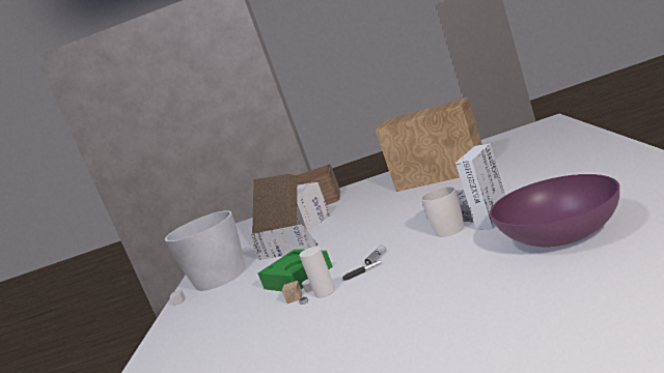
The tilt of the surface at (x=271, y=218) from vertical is 30 degrees.
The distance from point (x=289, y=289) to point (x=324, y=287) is 6 centimetres.
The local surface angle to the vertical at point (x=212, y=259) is 8 degrees.
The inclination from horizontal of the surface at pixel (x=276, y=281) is 90 degrees.
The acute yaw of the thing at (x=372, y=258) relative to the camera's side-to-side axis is 54 degrees.
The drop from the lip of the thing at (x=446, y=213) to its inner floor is 6 centimetres.
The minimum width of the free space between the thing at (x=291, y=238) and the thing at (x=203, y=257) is 2 centimetres.
